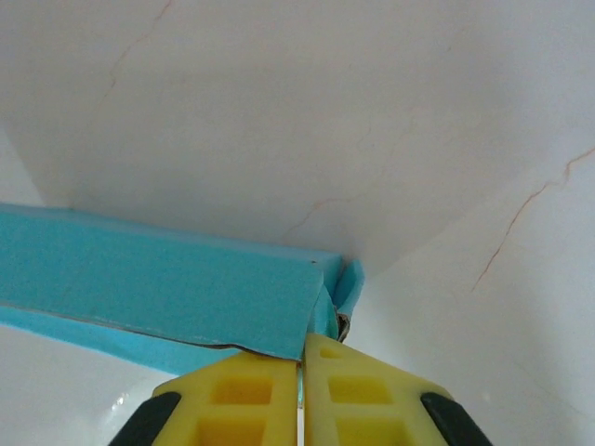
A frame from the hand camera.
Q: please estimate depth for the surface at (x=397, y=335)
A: ~21.9 centimeters
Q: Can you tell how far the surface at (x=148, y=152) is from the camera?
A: ~24.6 centimeters
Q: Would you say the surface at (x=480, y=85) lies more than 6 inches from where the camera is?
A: yes
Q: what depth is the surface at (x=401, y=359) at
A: ~21.9 centimeters
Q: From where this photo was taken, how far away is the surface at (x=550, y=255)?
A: ~20.1 centimeters
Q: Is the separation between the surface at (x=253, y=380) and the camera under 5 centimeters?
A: no
